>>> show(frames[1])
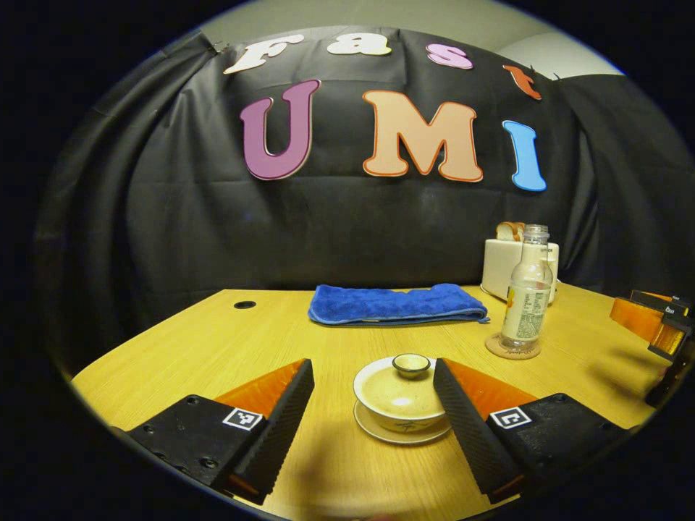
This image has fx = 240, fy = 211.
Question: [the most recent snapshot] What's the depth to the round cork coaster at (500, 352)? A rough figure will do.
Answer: 0.24 m

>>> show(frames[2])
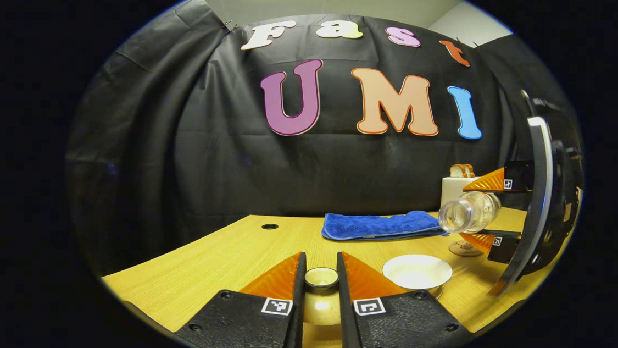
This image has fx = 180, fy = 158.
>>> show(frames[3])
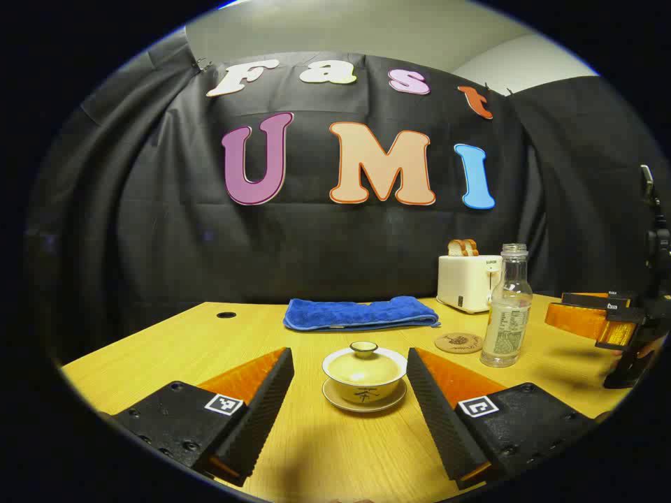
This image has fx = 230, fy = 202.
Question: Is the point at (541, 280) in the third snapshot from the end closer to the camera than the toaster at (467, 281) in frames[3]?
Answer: yes

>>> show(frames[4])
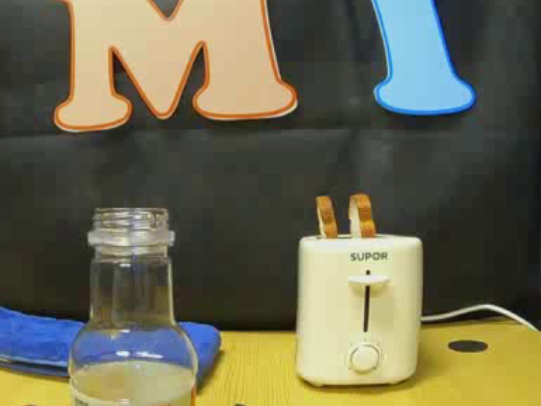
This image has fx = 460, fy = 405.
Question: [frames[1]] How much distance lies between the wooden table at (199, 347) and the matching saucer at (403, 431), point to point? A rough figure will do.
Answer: 0.30 m

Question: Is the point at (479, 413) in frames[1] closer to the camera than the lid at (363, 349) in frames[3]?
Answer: yes

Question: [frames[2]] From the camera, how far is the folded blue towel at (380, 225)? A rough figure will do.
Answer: 0.41 m

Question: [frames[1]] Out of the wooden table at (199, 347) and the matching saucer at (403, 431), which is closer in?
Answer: the matching saucer

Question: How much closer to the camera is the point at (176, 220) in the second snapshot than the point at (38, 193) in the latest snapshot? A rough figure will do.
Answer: 0.18 m

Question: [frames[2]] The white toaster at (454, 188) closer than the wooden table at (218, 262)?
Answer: no

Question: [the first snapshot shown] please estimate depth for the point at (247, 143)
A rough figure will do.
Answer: 0.55 m

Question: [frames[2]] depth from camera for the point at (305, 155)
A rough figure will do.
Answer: 0.65 m

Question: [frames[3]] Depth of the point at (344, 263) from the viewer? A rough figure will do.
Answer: 0.68 m

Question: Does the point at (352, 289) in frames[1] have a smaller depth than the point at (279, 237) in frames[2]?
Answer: no

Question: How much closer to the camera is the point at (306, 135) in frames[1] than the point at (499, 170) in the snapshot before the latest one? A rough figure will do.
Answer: 0.18 m

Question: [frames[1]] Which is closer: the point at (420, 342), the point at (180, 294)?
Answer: the point at (420, 342)

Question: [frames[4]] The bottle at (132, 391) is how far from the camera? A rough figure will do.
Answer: 0.16 m

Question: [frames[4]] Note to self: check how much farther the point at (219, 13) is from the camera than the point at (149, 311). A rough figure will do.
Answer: 0.45 m

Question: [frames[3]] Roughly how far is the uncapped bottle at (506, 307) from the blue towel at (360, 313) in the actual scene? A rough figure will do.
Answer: 0.30 m

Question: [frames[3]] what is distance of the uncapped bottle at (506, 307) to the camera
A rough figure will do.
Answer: 0.21 m

